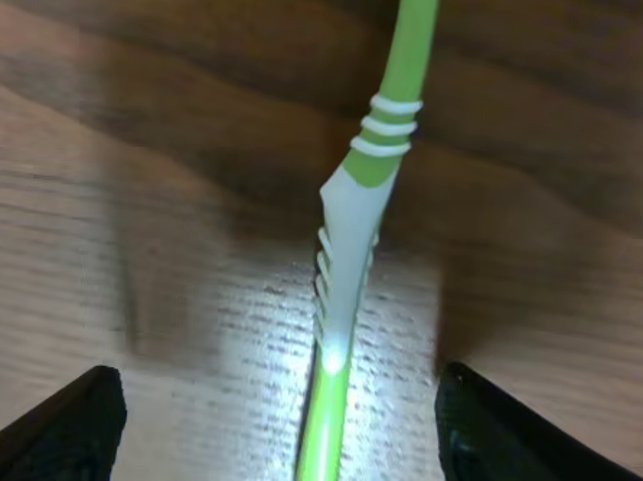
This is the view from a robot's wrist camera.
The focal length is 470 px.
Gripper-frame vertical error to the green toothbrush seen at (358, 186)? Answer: up: 4.2 centimeters
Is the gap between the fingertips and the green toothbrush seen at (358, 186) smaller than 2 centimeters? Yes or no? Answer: no
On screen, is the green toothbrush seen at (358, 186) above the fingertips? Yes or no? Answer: yes
